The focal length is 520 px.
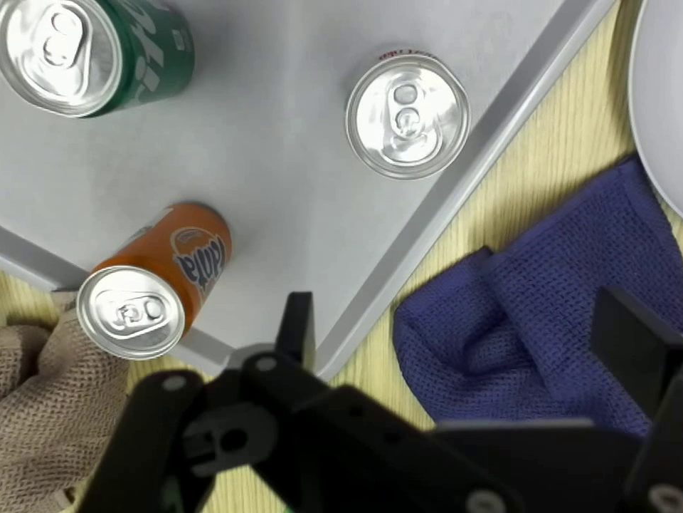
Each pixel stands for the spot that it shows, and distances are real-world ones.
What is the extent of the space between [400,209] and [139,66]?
7.12 inches

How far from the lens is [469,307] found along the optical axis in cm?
37.5

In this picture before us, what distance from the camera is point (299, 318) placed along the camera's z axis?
139 mm

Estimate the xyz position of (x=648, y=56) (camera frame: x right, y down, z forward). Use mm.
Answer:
(181, -118, 300)

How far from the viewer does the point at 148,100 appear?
0.270 m

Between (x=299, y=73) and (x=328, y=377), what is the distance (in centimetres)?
21.2

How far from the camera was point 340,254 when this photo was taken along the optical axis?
36.2 centimetres

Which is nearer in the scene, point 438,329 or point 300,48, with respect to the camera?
point 300,48

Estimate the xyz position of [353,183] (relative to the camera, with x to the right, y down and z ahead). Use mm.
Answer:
(8, -48, 342)

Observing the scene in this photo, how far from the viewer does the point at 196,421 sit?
10.0 cm

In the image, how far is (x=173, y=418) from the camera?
0.095m

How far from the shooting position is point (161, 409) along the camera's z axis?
0.098 m

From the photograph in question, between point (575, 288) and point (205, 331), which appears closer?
point (575, 288)

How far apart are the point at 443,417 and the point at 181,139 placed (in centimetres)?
25.8

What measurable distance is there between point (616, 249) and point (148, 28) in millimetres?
299

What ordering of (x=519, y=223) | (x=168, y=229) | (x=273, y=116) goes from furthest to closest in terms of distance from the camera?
1. (x=519, y=223)
2. (x=273, y=116)
3. (x=168, y=229)

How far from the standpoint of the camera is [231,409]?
105 mm

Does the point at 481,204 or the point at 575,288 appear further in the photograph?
the point at 481,204

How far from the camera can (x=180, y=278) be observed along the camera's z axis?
0.882 ft

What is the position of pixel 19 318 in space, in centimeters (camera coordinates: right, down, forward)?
(-23.9, 4.6, 39.4)

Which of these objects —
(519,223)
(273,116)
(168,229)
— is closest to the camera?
(168,229)

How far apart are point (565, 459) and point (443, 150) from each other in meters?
0.165

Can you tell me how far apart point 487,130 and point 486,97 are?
0.069 ft
